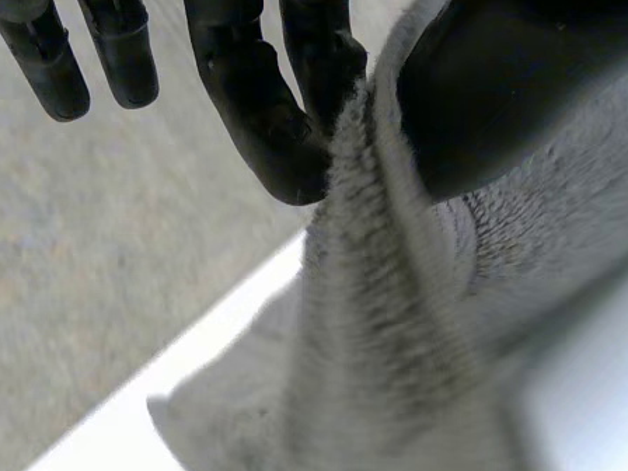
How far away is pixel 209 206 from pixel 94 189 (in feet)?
0.40

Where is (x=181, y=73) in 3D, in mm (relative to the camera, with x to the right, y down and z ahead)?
(-145, -177, 605)

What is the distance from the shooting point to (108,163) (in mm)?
561

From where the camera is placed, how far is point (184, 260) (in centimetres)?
59.4

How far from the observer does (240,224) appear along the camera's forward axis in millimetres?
629

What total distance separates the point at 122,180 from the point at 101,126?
57 millimetres

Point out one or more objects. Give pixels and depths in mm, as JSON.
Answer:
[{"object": "grey speckled floor", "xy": [17, 271], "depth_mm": 514}]

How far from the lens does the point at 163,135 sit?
591 millimetres

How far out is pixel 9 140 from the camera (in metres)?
0.52

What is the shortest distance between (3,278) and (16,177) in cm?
9.7

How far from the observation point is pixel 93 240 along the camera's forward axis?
549mm

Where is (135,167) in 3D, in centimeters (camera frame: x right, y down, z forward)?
(-18.7, -7.1, 57.5)

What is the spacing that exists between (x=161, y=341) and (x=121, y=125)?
230 mm

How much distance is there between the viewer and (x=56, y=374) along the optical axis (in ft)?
1.72

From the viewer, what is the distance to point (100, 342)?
1.795 feet
